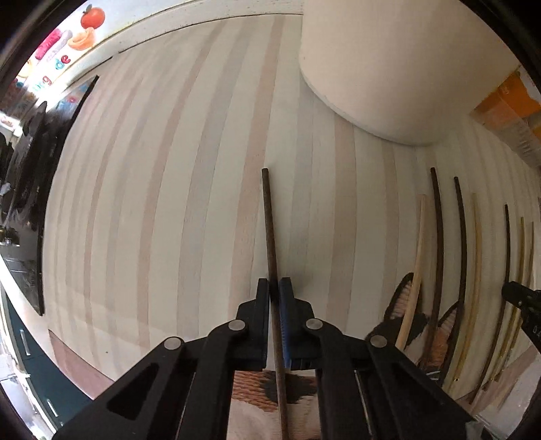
### What is the true 3D distance from point (297, 140) to point (177, 134)? A rough figure will do.
10 cm

### If you stretched a string from point (446, 183) straight to point (381, 92), how long would it be? A rough figure will do.
10 cm

### Seen from the camera, which is farther off, point (173, 83) or point (388, 143)?
point (173, 83)

### Would you say point (381, 92) or point (154, 152) is farther from the camera?
point (154, 152)

### Report the depth value at point (177, 134). A rough figure will do.
14 cm

### Checking: how far is point (446, 183) from my camera right now? A rough figure will do.
13 cm

### So how far away from us is point (297, 140) in this picture? A rough figure will do.
14 cm

### Measure the straight-line distance from point (388, 143) to point (173, 83). A rough figure will do.
21 cm

